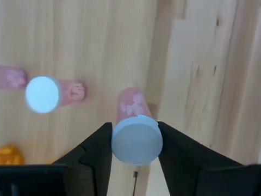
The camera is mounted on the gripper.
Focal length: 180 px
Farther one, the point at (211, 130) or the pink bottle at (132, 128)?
point at (211, 130)
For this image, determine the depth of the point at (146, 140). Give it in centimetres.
8.6
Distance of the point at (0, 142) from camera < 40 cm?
yes
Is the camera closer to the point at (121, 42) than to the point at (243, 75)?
yes
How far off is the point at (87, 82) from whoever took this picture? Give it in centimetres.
17.9
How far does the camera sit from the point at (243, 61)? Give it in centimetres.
30.1
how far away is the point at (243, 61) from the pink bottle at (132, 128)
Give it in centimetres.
29.3
